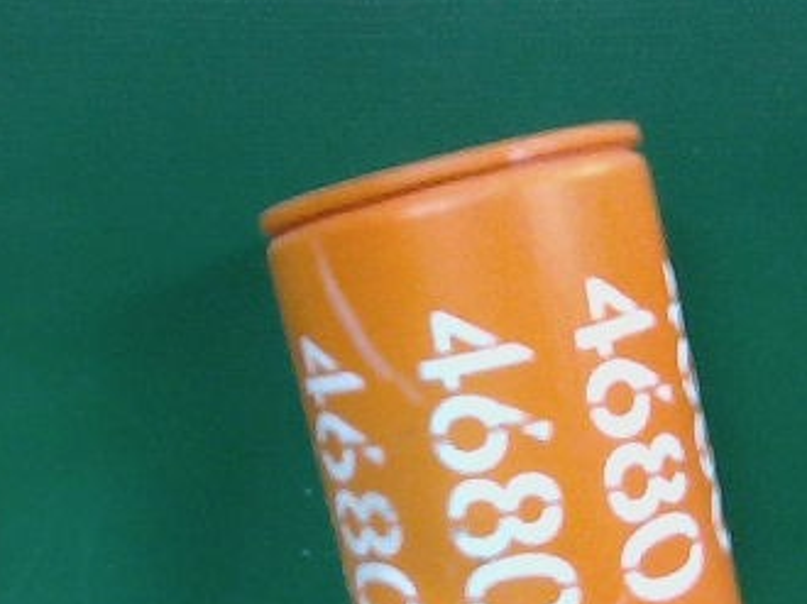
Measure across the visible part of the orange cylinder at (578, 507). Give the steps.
Physical span ≈ 4.4 cm
Opposite edges: (342, 563), (716, 476)
Span in pixels = √((716 - 342)² + (563 - 476)²) = 384 px
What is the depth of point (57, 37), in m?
0.150
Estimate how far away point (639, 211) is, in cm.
12.3
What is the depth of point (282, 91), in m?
0.152
